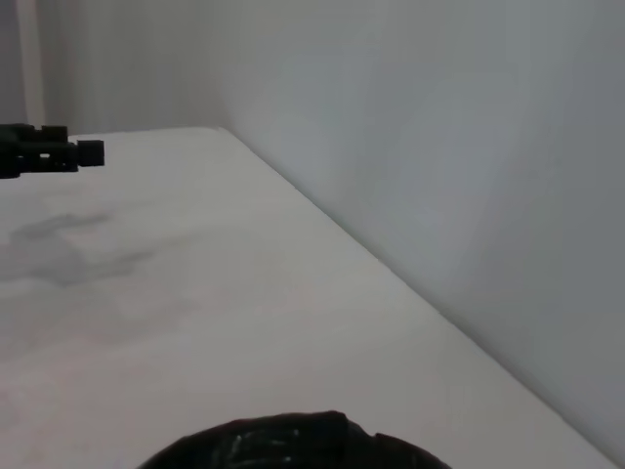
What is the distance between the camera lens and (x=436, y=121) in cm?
48.4

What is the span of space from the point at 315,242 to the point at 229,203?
0.102 meters

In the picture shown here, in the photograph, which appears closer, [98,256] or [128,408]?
[128,408]

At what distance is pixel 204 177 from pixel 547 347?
0.379m

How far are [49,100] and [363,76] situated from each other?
1.190 metres

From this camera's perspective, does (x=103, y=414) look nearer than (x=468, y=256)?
Yes

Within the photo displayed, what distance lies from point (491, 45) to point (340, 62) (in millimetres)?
171

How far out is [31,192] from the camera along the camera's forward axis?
54.8 cm

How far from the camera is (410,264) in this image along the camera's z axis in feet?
1.766

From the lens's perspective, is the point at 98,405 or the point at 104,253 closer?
the point at 98,405

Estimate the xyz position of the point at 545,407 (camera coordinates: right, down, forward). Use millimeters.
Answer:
(165, 126, 436)

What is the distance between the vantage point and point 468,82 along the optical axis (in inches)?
17.80

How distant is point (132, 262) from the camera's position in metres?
0.489

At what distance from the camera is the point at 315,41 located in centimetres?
58.5

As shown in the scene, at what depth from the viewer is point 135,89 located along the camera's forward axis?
100.1 centimetres

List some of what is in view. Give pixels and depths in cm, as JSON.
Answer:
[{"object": "pale wall", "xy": [469, 148], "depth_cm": 46.3}]

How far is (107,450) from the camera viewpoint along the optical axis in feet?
1.114

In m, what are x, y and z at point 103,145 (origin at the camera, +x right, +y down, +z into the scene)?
(-0.152, -0.064, 0.418)
